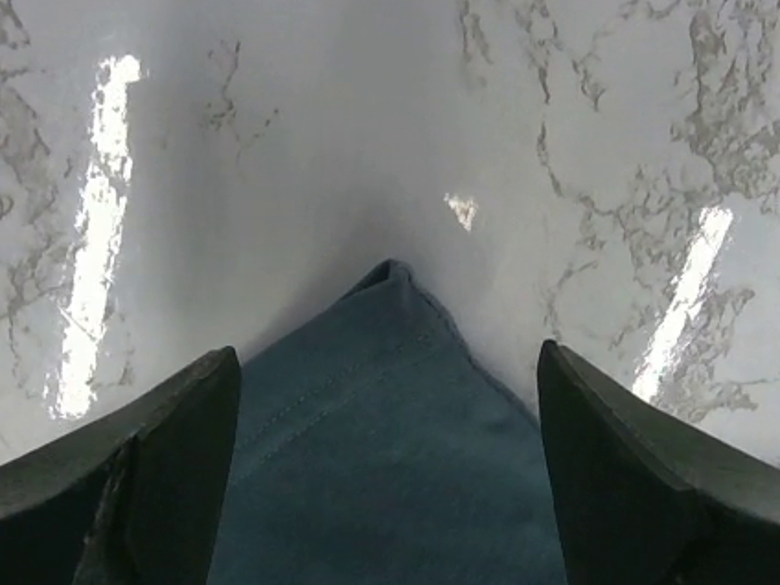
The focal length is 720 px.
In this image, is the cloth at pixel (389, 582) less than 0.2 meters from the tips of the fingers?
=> Yep.
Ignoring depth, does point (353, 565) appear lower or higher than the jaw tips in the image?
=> Lower.
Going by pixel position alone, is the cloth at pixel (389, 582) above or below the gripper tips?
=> Below.
